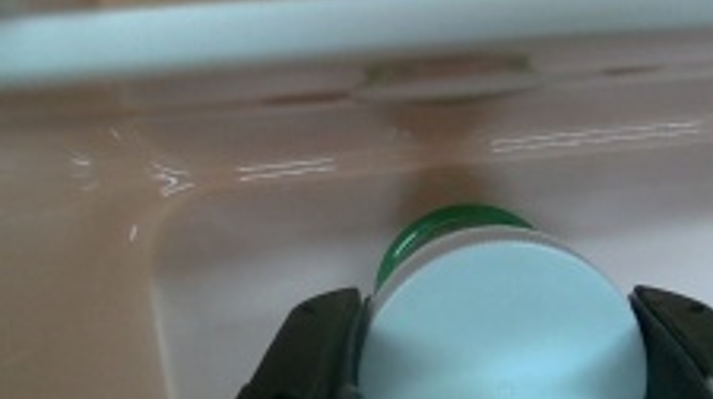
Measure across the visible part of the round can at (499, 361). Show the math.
Real size: about 3.9 cm
Endpoints: (362, 361), (644, 361)
Size in the image = 644 - 362 = 282 px
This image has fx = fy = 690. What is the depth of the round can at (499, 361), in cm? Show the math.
Distance from the camera = focal length * real size / size in the image = 690 * 3.9 / 282 = 9.5 cm
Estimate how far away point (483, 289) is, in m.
0.091
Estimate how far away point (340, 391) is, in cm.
8.3
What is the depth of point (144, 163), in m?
0.152
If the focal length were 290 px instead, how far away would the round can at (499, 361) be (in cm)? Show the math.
Distance from the camera = focal length * real size / size in the image = 290 * 3.9 / 282 = 4.0 cm
